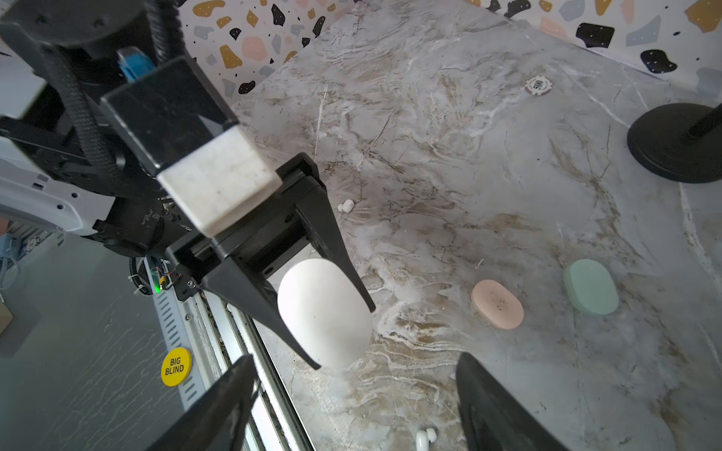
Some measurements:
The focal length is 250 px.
which way from the pink case at x=496, y=304 is the gripper in the image, left or right?
left

So, is the mint case at x=591, y=286 currently right of my fingers? (yes/no)
Yes

Will moving the gripper forward by 30 centimetres overshoot the mint case at x=591, y=286 at the fingertips? (yes/no)
Yes

